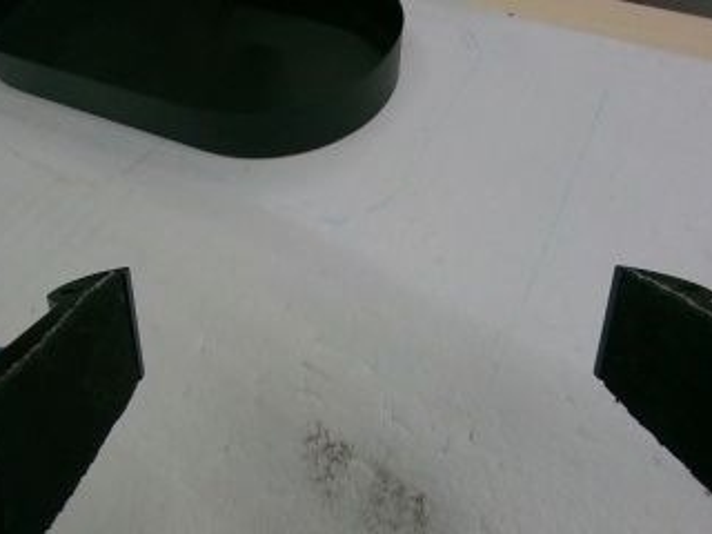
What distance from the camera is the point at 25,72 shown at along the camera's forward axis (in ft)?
0.873

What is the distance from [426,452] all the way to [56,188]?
0.725ft

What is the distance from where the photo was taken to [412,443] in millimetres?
174

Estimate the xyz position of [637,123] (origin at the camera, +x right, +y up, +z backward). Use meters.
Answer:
(0.145, 0.075, -0.263)

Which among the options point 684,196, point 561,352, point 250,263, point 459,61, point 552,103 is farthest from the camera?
point 459,61

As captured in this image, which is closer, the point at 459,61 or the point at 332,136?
the point at 332,136

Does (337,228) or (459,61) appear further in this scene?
(459,61)

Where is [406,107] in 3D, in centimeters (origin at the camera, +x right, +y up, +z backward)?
(2.7, 8.8, -27.1)

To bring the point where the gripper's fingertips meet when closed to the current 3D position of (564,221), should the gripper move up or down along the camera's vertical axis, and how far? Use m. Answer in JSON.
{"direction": "up", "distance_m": 0.027}

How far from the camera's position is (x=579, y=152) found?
251 mm

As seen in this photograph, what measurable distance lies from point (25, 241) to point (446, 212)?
20.3cm

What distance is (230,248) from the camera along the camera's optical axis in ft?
0.720

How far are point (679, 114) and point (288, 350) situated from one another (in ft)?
0.779

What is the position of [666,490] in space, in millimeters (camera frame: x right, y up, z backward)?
(101, -73, -167)

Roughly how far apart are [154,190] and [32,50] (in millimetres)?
173

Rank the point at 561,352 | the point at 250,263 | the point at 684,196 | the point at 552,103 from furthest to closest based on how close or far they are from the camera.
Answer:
the point at 552,103
the point at 684,196
the point at 250,263
the point at 561,352

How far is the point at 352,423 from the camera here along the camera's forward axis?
6.99 inches

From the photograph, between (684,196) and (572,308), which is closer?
(572,308)

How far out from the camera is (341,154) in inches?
9.90

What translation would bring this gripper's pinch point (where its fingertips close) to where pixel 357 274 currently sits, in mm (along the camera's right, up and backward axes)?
(1, 3, -100)

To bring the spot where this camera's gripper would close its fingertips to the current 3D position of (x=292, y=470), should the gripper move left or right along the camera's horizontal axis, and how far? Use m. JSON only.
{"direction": "left", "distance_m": 0.022}

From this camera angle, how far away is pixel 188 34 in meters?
0.313

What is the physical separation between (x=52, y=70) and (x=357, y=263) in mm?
203

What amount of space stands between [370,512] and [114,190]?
0.635 ft

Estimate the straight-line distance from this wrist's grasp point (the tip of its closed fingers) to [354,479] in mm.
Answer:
87

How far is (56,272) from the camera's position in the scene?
21.2 centimetres

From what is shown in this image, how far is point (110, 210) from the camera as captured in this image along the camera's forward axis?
23.2 centimetres
